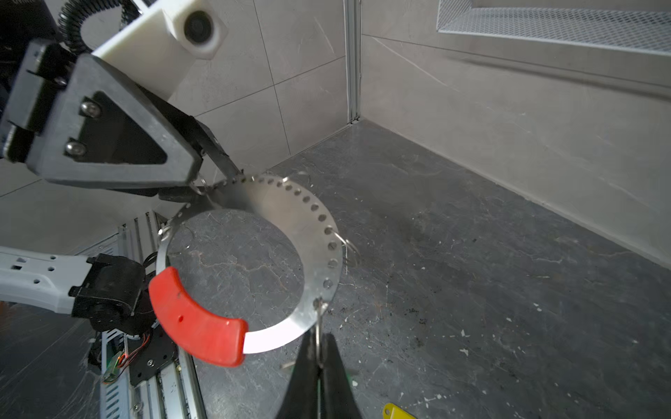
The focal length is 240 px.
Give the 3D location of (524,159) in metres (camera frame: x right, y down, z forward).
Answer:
(0.441, -0.103, 0.508)

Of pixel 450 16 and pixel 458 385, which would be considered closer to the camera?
pixel 458 385

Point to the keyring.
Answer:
(319,231)

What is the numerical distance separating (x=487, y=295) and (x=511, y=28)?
402mm

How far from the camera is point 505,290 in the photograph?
396 millimetres

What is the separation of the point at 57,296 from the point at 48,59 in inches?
13.28

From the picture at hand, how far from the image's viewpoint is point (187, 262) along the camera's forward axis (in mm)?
527

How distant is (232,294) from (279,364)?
0.511 feet

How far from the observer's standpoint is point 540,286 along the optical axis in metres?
0.393

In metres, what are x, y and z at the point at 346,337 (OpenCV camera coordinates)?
(0.041, 0.194, 0.382)

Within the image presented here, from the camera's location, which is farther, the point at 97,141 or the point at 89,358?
the point at 89,358

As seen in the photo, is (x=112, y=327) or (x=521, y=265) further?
(x=521, y=265)

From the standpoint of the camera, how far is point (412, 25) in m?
0.581

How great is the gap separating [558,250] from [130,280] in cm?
73.4

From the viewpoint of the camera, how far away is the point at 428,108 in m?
0.639

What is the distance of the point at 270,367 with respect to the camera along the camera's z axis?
1.213ft

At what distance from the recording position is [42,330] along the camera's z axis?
0.459 metres

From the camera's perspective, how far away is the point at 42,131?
0.396 feet
